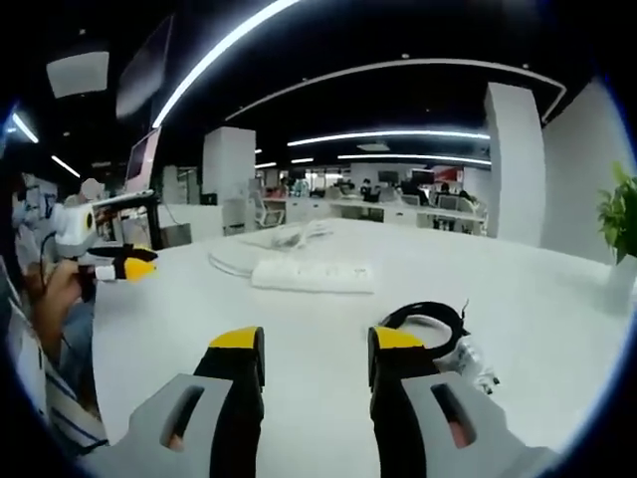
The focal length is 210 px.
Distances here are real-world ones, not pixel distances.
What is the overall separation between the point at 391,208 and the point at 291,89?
99.18 inches

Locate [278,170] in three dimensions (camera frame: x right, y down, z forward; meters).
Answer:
(-1.036, -1.856, 5.519)

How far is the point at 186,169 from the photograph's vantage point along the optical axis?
4.497m

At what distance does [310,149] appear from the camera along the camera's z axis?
5.374 metres

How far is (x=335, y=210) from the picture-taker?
306.6 cm

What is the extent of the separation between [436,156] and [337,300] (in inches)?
214.44

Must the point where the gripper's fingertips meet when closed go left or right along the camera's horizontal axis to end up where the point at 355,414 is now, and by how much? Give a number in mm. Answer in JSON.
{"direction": "right", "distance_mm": 20}

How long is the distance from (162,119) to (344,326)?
4892mm

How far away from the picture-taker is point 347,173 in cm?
543.6

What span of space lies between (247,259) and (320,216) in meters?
2.504

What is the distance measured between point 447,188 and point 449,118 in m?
1.539

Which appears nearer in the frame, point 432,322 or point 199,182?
point 432,322

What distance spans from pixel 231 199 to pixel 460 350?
15.557 feet

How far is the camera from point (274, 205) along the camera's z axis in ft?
12.024

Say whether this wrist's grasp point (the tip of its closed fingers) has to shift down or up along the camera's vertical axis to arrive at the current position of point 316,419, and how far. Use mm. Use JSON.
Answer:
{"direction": "down", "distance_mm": 82}

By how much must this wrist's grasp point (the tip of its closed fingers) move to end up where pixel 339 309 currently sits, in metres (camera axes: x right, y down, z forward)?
(0.022, 0.044, 0.155)

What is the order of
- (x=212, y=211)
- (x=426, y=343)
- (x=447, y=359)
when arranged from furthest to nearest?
(x=212, y=211)
(x=426, y=343)
(x=447, y=359)

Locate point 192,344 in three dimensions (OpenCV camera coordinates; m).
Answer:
(-0.139, 0.119, 0.186)

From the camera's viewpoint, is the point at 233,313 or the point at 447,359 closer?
the point at 447,359

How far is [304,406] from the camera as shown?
0.423 ft

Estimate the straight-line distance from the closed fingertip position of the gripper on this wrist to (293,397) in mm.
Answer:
84

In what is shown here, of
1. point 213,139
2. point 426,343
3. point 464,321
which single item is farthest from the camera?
point 213,139

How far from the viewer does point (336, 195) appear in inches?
177.81

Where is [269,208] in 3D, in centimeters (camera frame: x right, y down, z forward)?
(-82.2, -52.5, 362.8)

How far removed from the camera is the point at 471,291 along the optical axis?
0.304 metres

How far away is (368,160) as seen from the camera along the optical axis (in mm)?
5239

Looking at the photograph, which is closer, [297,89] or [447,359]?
[447,359]
